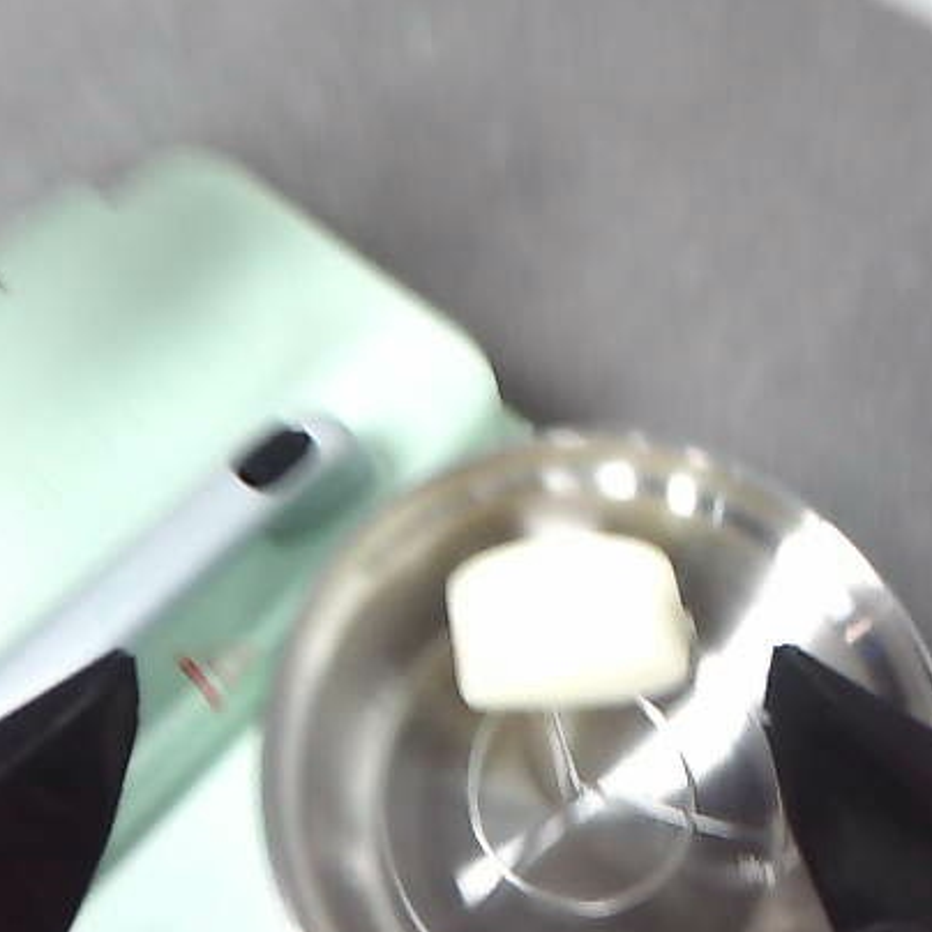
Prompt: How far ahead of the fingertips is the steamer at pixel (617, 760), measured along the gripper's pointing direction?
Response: 4.9in

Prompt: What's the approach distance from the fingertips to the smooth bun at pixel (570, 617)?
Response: 4.7in

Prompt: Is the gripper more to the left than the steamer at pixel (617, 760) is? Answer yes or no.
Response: yes

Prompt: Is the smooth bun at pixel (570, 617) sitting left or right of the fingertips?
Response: right

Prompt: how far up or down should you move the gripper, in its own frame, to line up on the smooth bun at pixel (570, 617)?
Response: down 2.5in

